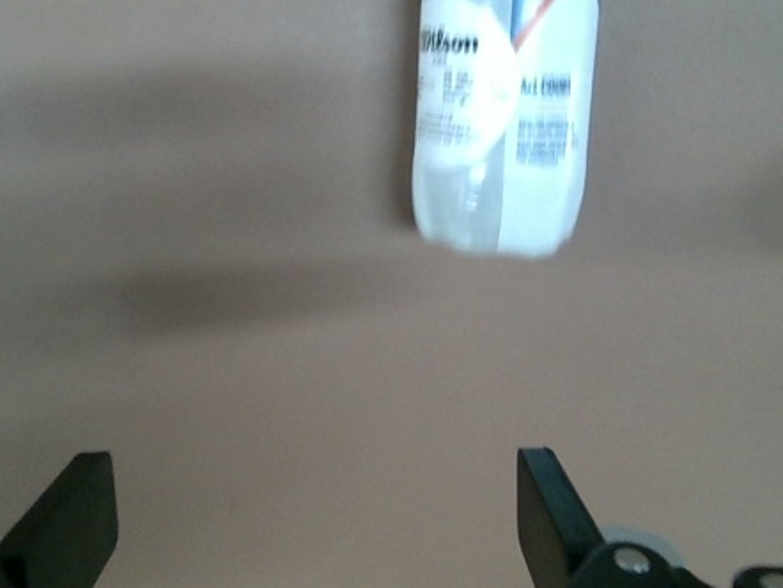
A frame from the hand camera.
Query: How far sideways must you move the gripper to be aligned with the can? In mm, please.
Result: right: 66 mm
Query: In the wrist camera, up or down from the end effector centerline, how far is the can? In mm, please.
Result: up: 121 mm
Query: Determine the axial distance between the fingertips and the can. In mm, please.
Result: around 101 mm
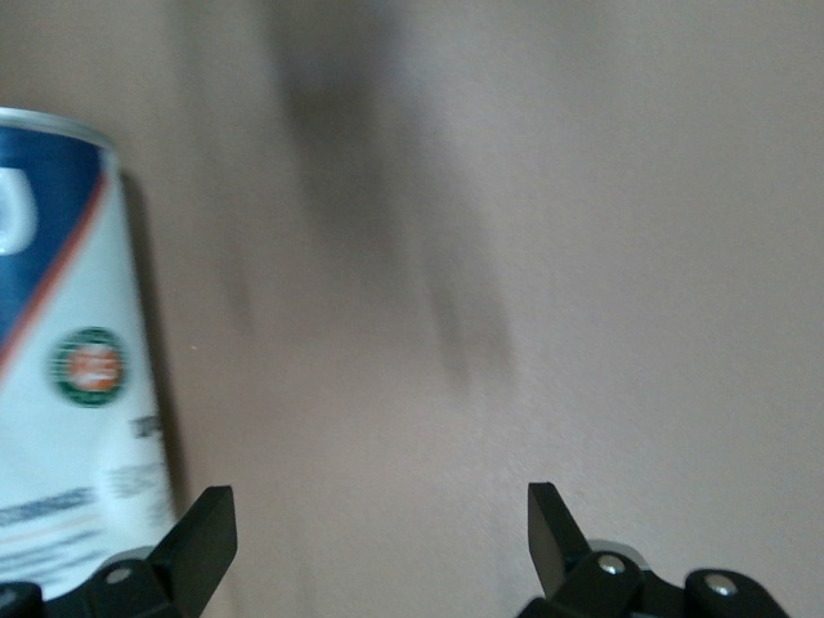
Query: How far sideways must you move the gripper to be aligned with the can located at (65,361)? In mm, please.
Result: left: 120 mm
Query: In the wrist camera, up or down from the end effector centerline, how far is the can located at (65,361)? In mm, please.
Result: up: 38 mm
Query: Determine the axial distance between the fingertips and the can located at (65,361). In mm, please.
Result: around 26 mm
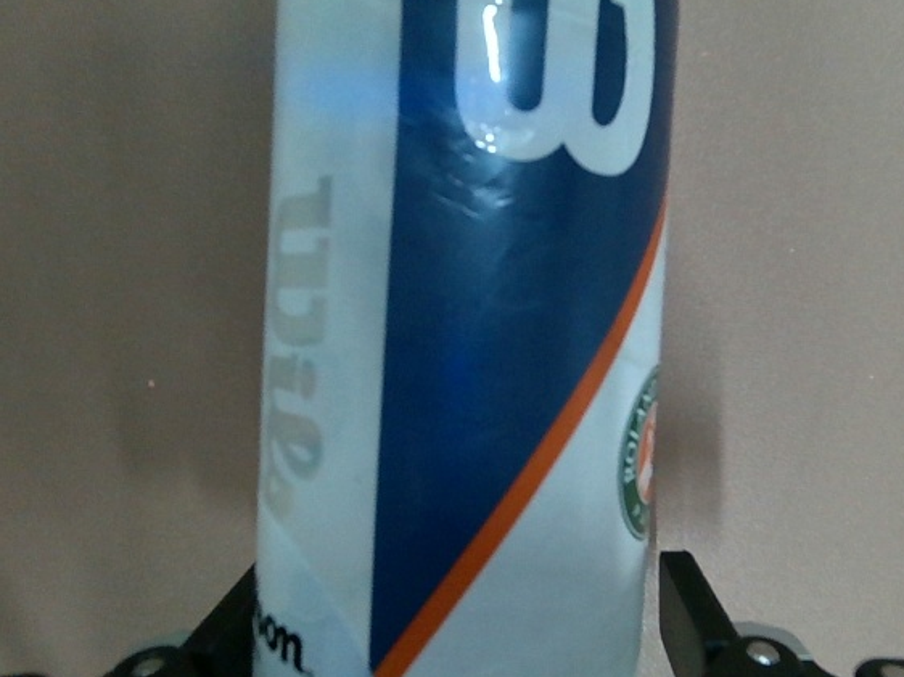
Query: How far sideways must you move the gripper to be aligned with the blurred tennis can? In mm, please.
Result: right: 5 mm
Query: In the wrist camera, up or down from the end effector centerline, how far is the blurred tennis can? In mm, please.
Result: up: 68 mm
